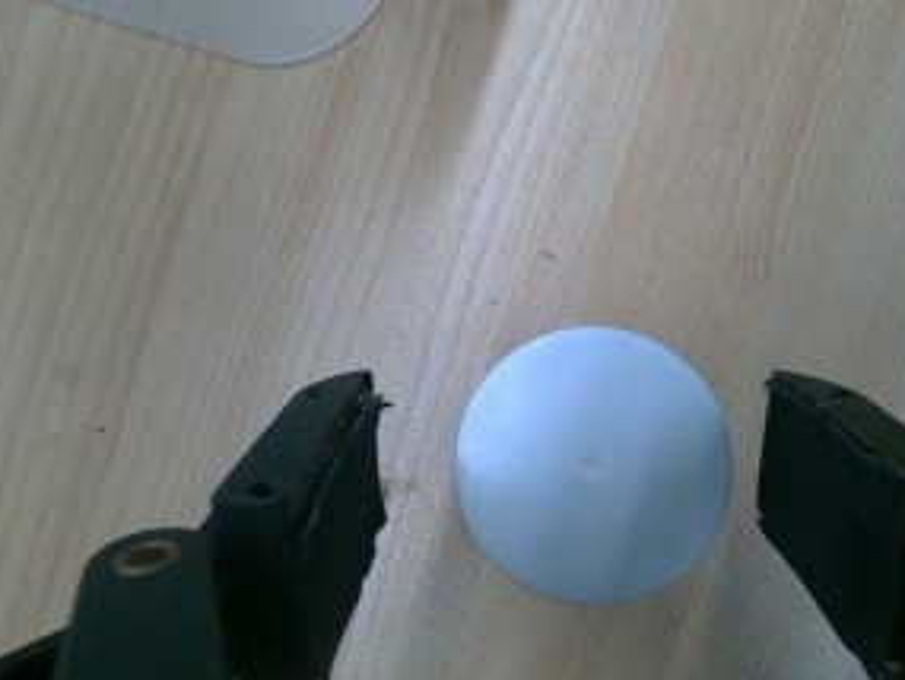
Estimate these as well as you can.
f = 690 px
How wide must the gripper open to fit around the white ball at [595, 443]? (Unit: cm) 3.8 centimetres.
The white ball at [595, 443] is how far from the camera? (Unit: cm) 9.8 centimetres.
